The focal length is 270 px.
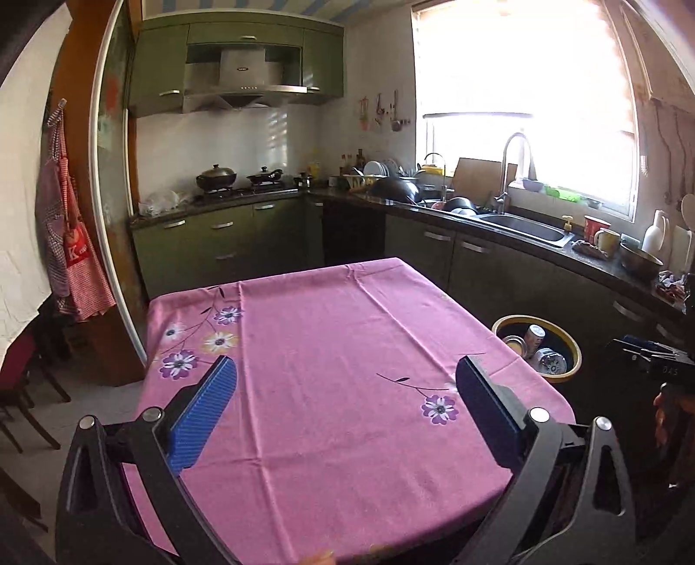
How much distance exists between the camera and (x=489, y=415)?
0.244ft

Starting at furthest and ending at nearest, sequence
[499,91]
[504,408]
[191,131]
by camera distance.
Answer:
[191,131] → [499,91] → [504,408]

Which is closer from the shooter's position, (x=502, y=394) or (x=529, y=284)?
(x=502, y=394)

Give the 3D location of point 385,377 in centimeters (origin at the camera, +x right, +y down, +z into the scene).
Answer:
(5.4, 12.5, 34.5)

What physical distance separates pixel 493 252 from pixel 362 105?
1.690 meters

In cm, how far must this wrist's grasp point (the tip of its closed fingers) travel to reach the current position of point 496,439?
8.3

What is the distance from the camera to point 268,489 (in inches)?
7.66

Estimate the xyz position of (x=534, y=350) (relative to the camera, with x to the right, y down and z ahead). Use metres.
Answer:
(0.454, 0.157, 0.510)

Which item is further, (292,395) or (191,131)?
(191,131)

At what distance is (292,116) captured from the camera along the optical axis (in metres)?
2.015

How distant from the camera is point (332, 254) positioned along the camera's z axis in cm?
172.0

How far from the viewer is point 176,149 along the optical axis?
1.584m

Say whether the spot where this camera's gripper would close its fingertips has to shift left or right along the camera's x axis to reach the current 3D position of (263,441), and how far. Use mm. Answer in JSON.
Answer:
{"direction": "left", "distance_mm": 90}

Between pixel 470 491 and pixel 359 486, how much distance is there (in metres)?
0.111

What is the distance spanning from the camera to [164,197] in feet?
4.970

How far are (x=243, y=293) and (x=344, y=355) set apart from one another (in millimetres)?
279

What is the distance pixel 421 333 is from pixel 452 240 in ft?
2.067

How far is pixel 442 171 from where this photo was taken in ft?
4.712

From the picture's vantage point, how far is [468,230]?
869 millimetres

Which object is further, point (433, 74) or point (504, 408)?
point (433, 74)

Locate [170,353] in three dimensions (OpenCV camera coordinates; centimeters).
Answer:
(-29.3, 11.5, 36.8)

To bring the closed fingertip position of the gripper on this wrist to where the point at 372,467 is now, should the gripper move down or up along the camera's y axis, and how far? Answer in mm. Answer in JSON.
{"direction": "down", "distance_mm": 148}

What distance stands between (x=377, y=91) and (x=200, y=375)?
6.922 feet

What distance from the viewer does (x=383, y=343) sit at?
1.349 feet

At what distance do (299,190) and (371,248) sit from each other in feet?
2.829

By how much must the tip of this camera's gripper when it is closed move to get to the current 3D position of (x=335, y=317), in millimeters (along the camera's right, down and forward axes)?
(-17, 24, 351)

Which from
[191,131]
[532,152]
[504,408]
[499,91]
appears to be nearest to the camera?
[504,408]
